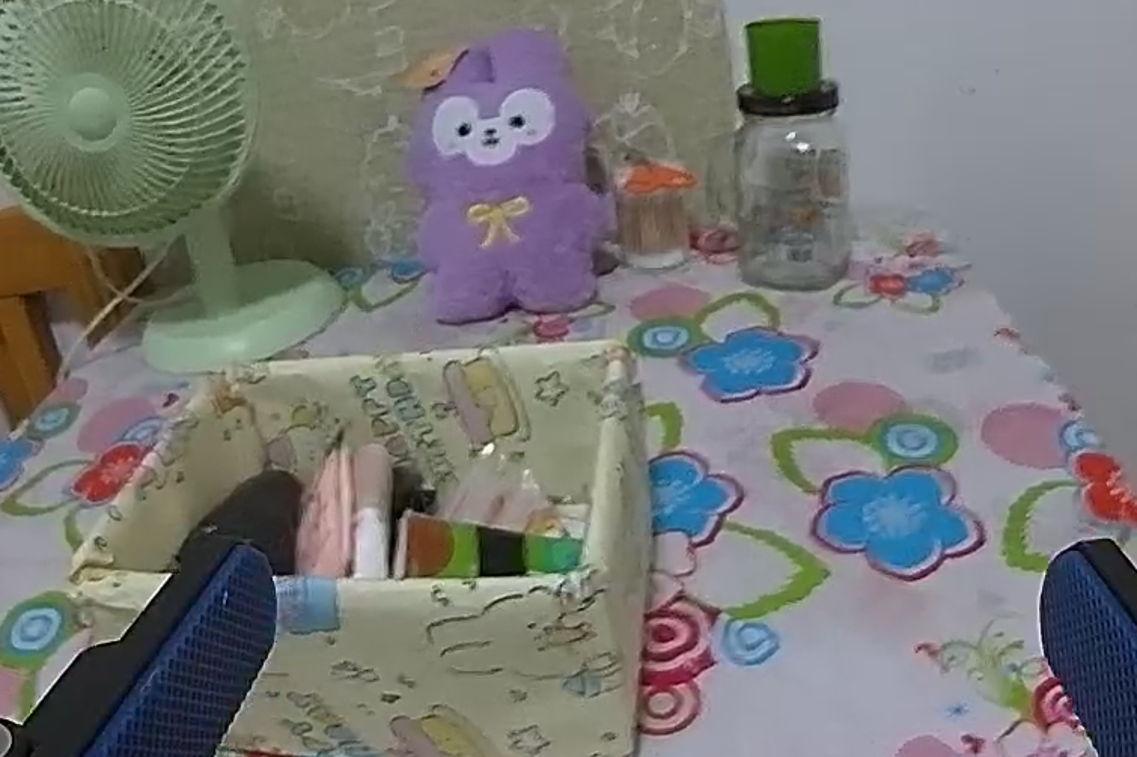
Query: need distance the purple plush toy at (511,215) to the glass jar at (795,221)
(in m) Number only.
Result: 0.199
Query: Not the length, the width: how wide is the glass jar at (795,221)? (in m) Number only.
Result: 0.076
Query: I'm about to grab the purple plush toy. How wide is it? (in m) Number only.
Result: 0.126
